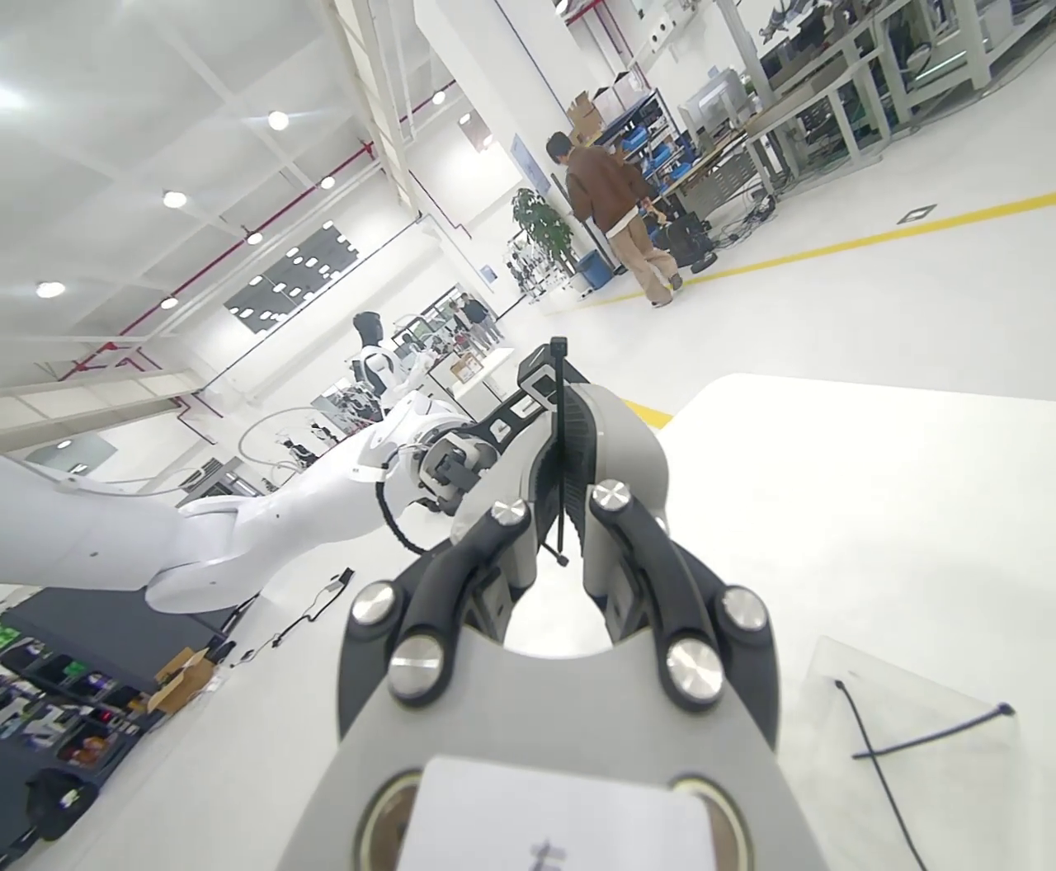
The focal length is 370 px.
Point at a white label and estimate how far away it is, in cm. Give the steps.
Position in the image: (478, 815)
Endpoints: (412, 814), (706, 814)
Span in the image = 706 - 412 = 294 px
Physical span ≈ 3.5 cm
Depth = focal length × physical span / span in the image = 370 × 3.5 / 294 = 4.4 cm
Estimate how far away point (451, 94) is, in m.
5.775
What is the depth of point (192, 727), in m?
2.750
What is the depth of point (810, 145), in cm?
333.4
